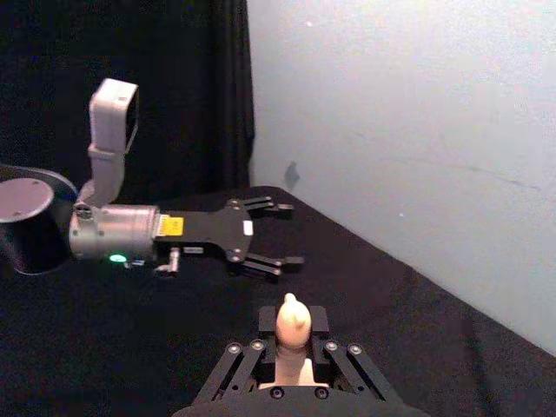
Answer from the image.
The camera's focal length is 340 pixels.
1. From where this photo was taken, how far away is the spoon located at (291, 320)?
14.4 centimeters
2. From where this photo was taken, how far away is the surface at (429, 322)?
42.6 centimeters
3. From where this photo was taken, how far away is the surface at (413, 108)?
49.5 centimeters
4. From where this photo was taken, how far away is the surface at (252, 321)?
42.5 centimeters
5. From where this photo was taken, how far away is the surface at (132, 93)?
25.0 centimeters
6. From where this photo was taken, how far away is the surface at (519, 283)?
40.7 centimeters
